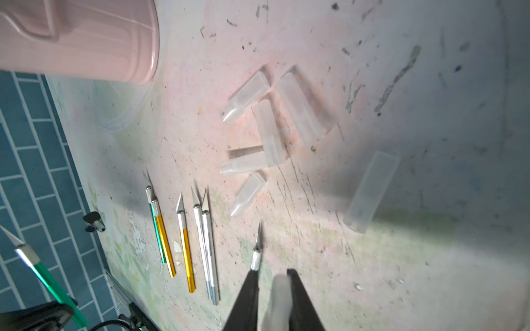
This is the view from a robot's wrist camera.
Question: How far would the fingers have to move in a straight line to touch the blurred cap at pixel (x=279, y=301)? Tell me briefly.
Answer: The blurred cap at pixel (x=279, y=301) lies roughly 2.1 centimetres from the fingertips.

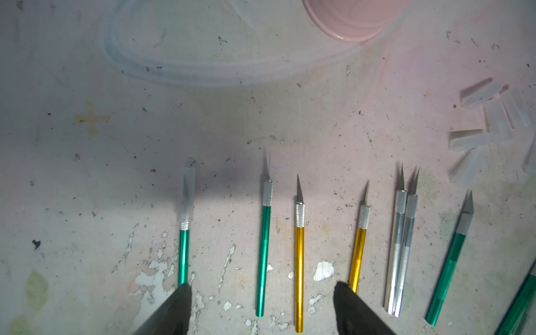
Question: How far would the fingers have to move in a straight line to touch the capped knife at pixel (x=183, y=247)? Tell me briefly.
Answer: The capped knife at pixel (x=183, y=247) lies roughly 8.7 centimetres from the fingertips.

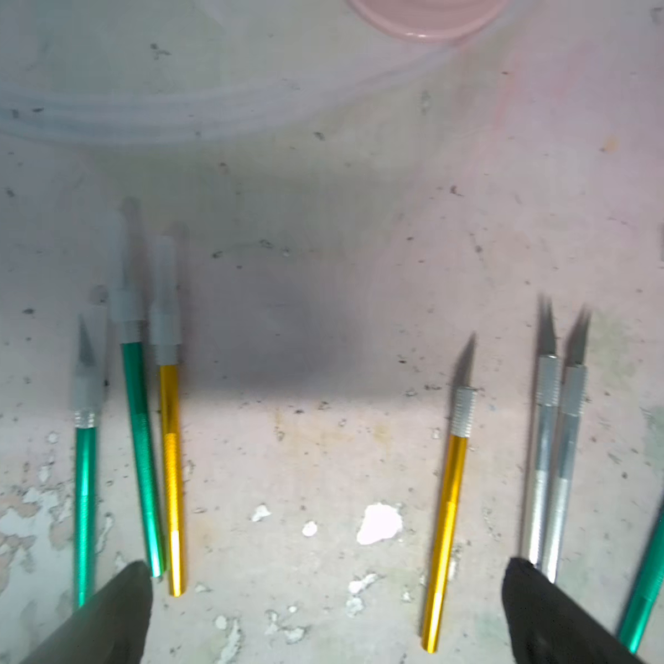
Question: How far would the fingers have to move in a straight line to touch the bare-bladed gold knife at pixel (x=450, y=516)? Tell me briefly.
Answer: The bare-bladed gold knife at pixel (x=450, y=516) lies roughly 9.1 centimetres from the fingertips.

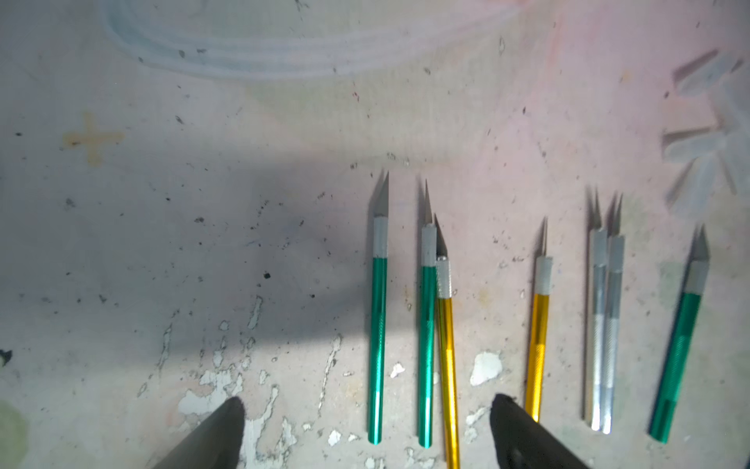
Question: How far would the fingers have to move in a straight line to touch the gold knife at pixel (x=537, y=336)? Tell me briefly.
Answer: The gold knife at pixel (x=537, y=336) lies roughly 11.5 centimetres from the fingertips.

